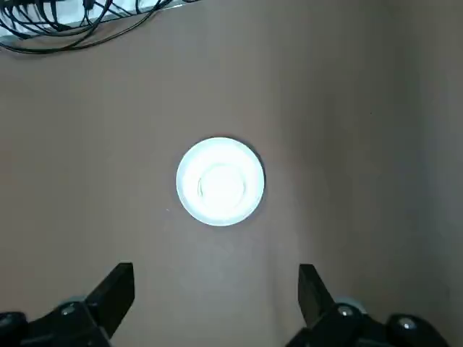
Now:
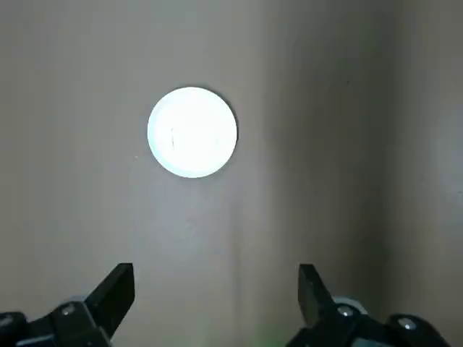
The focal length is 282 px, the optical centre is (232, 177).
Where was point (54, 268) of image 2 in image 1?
hidden
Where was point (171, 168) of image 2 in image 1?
[201, 217]
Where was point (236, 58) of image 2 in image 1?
[258, 106]
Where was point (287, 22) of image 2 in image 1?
[304, 69]
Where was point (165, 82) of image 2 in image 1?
[191, 135]
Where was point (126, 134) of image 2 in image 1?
[157, 187]
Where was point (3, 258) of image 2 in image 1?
hidden
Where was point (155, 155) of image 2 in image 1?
[185, 205]
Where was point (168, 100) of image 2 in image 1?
[195, 151]
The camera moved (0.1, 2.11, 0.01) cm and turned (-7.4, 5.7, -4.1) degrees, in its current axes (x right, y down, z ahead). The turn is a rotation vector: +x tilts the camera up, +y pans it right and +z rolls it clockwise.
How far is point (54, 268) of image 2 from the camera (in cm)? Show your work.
Match in image 1: hidden, so can't triangulate
Depth by eye: about 64.5 cm
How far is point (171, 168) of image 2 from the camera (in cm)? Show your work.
Match in image 1: (201, 217)
Lens distortion: small
With the camera's turn undone = (201, 217) rotated by (7.4, -5.7, 4.1) degrees = (171, 177)
Parallax in y = 177 - 168 = 9 px, too small to triangulate
Depth by eye: about 59.8 cm
